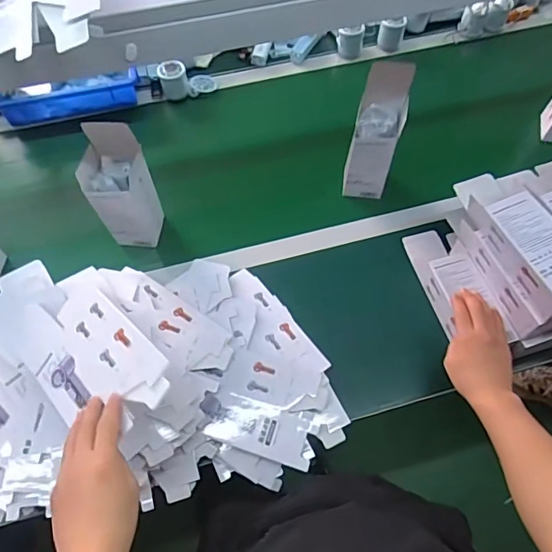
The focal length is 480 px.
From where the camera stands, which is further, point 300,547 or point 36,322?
point 36,322

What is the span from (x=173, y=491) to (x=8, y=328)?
325 millimetres

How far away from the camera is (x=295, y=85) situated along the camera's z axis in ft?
3.85

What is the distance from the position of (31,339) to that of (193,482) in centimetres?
29.6

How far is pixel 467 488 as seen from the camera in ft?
3.87

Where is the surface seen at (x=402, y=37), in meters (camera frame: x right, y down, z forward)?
(0.264, -0.499, 1.007)

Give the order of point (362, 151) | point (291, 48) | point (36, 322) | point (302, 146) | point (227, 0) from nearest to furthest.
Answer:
point (227, 0), point (36, 322), point (362, 151), point (291, 48), point (302, 146)

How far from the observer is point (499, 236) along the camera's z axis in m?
0.65

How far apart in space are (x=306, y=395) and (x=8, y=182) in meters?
0.78

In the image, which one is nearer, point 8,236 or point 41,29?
point 41,29

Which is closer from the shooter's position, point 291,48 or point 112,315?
point 112,315

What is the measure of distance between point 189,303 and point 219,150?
2.204 ft

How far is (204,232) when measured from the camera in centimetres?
142.9

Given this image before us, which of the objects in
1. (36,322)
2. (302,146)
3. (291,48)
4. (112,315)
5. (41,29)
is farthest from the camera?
(302,146)

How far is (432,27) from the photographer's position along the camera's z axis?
3.402ft

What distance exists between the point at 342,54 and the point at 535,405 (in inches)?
44.66

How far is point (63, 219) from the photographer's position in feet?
3.71

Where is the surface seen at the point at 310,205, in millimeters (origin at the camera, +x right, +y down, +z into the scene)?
(104, -211, 1436)

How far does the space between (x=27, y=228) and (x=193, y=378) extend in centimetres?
68.0

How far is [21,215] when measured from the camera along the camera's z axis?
42.50 inches

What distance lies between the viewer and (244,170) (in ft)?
4.45

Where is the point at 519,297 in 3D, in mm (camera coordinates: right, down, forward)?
(340, 29, 671)

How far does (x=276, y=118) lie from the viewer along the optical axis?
4.109 ft
